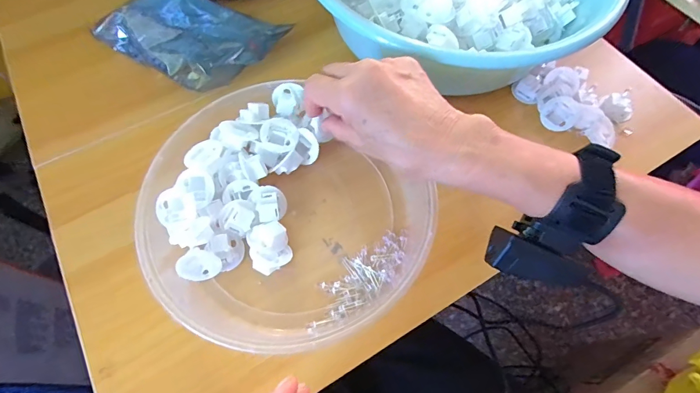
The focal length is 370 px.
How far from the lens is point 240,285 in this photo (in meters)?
0.306

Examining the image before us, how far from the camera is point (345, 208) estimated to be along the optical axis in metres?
0.333

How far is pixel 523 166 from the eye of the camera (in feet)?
0.792

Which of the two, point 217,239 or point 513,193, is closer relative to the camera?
point 513,193

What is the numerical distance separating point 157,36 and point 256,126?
0.575 feet

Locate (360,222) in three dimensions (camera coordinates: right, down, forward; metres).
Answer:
(0.009, 0.023, 0.328)

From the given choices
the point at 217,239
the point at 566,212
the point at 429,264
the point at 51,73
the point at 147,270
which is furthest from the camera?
the point at 51,73

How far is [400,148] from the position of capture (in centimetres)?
25.4

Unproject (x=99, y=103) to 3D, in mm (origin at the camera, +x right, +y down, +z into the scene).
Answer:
(-274, -102, 410)

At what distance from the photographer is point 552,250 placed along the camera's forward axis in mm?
266

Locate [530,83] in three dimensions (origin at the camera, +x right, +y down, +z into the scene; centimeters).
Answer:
(18.6, -11.6, 38.5)

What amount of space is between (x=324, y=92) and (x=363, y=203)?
10.8 cm

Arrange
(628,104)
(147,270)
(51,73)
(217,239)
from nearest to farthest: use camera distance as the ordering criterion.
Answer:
1. (147,270)
2. (217,239)
3. (628,104)
4. (51,73)

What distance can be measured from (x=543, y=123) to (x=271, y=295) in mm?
304

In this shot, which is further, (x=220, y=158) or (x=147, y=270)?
(x=220, y=158)

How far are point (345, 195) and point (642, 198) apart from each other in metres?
0.211

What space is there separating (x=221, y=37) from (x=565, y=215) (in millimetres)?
375

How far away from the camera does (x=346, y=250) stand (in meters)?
0.316

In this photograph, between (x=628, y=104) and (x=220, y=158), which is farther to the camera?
(x=628, y=104)

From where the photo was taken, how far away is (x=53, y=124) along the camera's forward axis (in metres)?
0.379

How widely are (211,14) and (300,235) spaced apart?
28.8cm

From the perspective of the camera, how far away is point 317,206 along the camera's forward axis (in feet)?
1.098

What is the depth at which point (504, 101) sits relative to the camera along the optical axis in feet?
1.299
